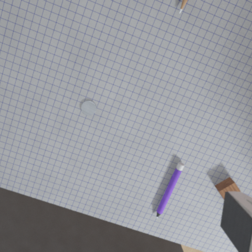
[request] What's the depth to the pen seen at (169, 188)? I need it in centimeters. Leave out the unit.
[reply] 44.8
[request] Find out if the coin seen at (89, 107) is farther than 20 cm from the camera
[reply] yes
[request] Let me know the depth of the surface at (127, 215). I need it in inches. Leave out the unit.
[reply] 18.5
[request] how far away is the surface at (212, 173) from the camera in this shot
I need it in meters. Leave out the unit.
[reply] 0.458
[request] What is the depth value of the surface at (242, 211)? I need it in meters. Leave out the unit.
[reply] 0.102
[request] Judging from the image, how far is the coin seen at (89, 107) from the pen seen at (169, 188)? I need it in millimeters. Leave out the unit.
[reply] 186
